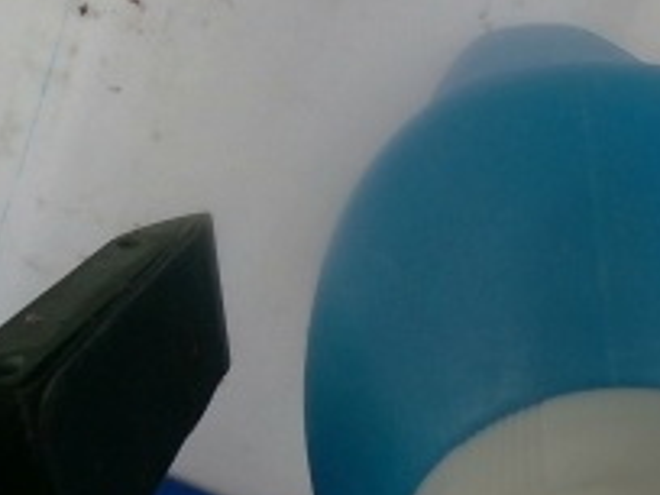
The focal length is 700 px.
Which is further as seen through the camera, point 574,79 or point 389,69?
point 389,69

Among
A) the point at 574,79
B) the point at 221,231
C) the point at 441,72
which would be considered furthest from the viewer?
the point at 221,231

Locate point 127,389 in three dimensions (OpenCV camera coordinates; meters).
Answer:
(-0.020, 0.015, 0.079)

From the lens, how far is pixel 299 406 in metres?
0.256

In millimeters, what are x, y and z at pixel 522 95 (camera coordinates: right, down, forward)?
(18, -14, 64)

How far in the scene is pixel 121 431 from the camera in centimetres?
7.9

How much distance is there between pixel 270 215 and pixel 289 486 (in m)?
0.101

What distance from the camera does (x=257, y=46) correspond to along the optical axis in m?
0.222

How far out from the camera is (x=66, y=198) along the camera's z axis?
0.824 ft

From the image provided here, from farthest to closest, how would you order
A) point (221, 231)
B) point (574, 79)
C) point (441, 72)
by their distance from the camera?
point (221, 231) → point (441, 72) → point (574, 79)

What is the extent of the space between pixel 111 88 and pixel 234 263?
68 mm

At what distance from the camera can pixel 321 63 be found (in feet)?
0.717

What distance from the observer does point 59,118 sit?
0.243 metres

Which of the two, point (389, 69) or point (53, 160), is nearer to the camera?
point (389, 69)

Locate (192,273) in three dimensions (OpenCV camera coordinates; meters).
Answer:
(-0.017, 0.003, 0.094)

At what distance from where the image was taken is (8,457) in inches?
2.62

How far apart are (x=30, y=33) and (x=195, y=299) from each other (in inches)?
6.98

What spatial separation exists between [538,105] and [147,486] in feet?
0.194

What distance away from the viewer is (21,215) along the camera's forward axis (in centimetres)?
25.7

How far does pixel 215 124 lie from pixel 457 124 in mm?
175

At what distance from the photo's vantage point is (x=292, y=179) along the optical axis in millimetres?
232

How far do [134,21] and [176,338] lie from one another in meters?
0.166

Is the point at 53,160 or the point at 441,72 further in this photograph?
the point at 53,160
